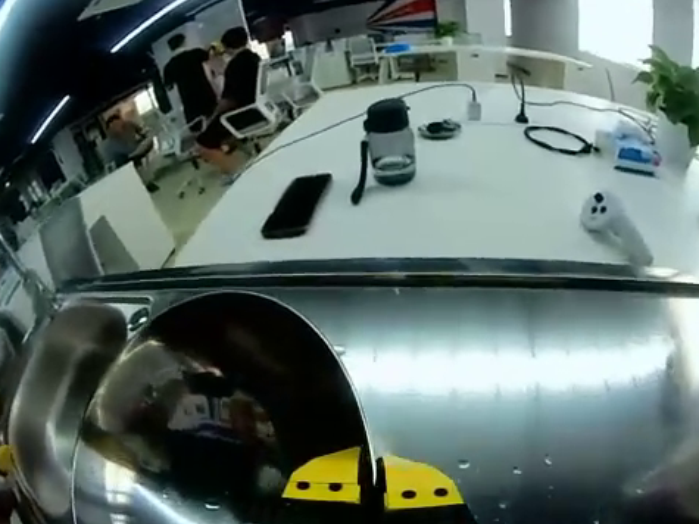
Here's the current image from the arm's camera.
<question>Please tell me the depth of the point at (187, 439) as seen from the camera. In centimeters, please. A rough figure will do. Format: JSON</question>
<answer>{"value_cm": 15}</answer>
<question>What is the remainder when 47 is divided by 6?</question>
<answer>The remainder is 5.</answer>
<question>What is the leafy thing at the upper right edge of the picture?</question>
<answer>A green potted plant</answer>
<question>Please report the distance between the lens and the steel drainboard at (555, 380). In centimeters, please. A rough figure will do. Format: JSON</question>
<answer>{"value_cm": 17}</answer>
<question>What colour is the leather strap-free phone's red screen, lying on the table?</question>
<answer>Black</answer>
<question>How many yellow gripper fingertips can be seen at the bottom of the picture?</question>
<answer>There are two yellow fingertips.</answer>
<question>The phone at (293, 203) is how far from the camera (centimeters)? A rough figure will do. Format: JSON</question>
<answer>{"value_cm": 49}</answer>
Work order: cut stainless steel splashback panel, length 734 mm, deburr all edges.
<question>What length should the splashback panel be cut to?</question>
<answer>The panel should be cut to 734 mm.</answer>
